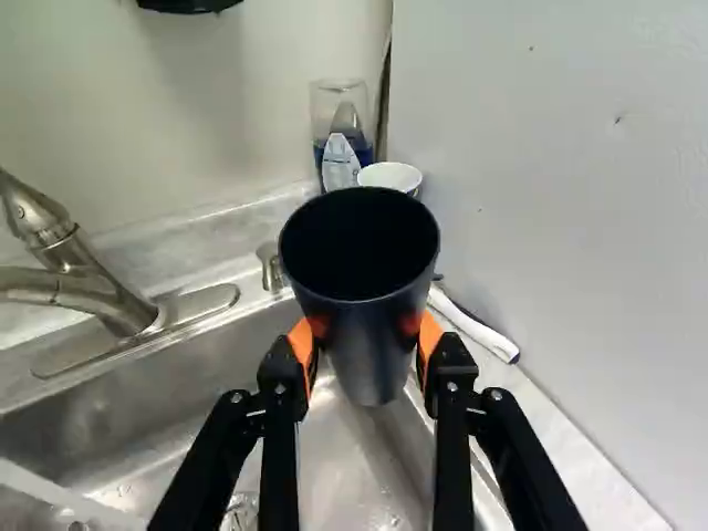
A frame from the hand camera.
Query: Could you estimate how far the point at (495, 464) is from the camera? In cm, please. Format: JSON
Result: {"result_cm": 11.2}
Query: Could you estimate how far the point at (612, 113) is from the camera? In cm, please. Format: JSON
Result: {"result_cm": 16.9}
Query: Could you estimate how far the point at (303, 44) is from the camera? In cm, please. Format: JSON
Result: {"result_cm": 33.9}
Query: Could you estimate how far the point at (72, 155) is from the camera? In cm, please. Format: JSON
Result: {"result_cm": 29.7}
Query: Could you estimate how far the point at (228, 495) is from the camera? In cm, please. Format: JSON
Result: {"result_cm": 10.2}
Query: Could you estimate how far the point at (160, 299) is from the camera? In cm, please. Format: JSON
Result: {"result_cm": 39.3}
